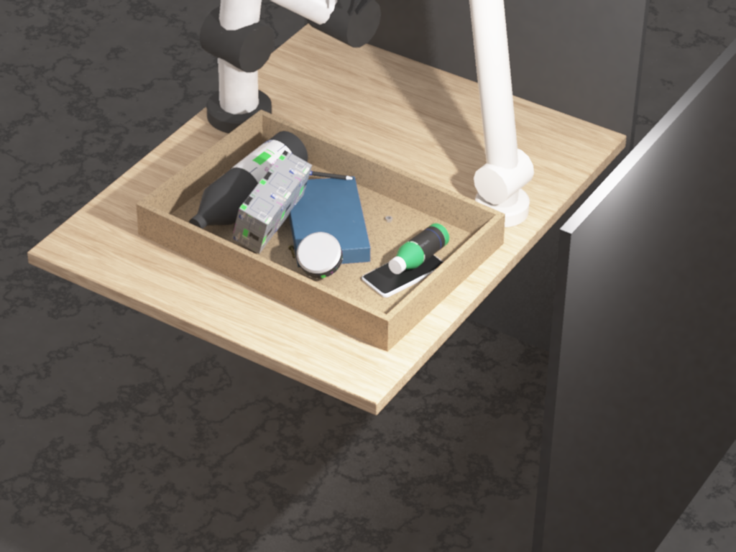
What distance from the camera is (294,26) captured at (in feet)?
19.726

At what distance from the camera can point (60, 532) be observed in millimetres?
4465

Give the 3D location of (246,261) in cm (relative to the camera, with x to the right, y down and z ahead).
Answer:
(-23.0, -2.7, 401.9)

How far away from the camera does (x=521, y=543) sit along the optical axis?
4.459m

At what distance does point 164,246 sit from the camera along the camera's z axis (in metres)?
4.147

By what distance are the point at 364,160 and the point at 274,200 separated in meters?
0.272

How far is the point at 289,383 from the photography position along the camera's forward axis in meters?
4.838

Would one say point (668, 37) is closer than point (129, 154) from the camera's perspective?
No

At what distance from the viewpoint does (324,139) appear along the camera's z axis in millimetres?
4306

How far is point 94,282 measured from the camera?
4.063 m

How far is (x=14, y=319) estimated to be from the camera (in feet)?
16.408

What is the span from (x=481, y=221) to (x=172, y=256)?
60.9cm

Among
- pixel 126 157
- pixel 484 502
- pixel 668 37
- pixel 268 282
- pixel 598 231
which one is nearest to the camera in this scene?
pixel 598 231

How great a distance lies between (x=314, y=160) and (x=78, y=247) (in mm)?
533

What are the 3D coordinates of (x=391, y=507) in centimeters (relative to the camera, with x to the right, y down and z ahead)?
(5.0, 49.7, 453.4)

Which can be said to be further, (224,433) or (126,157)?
(126,157)

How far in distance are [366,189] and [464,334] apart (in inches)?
30.99
